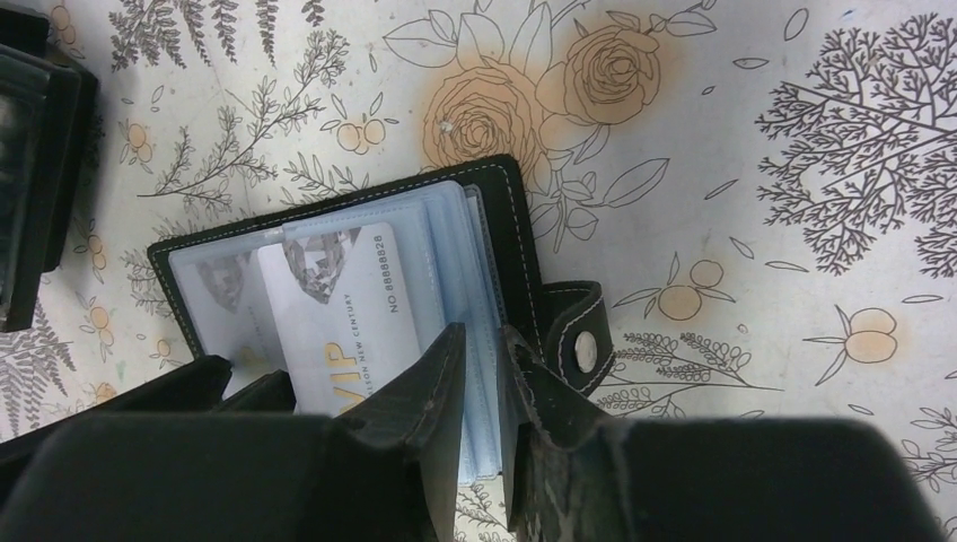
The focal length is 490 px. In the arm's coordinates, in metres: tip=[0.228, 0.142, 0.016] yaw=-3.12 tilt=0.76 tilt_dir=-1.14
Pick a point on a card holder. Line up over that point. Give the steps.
Card holder: at (453, 211)
Going straight down, the gripper lands at: (484, 333)
Offset right in the picture ~ -0.010 m
Offset up in the picture ~ 0.037 m
Picture right, in the arm's axes = (cos(yaw), sin(yaw)) = (cos(-3.12), sin(-3.12)) = (-1.000, -0.022)
Picture up, in the arm's axes = (-sin(yaw), cos(yaw)) = (0.022, -1.000)
Move = offset right * picture right + offset up * picture up = -0.010 * (-1.000, -0.022) + 0.037 * (0.022, -1.000) = (0.011, -0.037) m
New position = tip + move = (0.228, 0.142) + (0.011, -0.037) = (0.239, 0.105) m
Distance to move = sqrt(0.011**2 + (-0.037)**2) = 0.039 m
Lined up before moving (within 0.02 m)? 0.039 >= 0.02, so no
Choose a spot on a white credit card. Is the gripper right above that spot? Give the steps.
White credit card: at (333, 279)
Going straight down, the gripper lands at: (484, 333)
Offset right in the picture ~ -0.051 m
Offset up in the picture ~ 0.015 m
Picture right, in the arm's axes = (cos(yaw), sin(yaw)) = (cos(-3.12), sin(-3.12)) = (-1.000, -0.022)
Picture up, in the arm's axes = (-sin(yaw), cos(yaw)) = (0.022, -1.000)
Move = offset right * picture right + offset up * picture up = -0.051 * (-1.000, -0.022) + 0.015 * (0.022, -1.000) = (0.051, -0.014) m
New position = tip + move = (0.228, 0.142) + (0.051, -0.014) = (0.279, 0.128) m
Distance to move = sqrt(0.051**2 + (-0.014)**2) = 0.053 m
Lined up (within 0.02 m)? 0.053 >= 0.02, so no
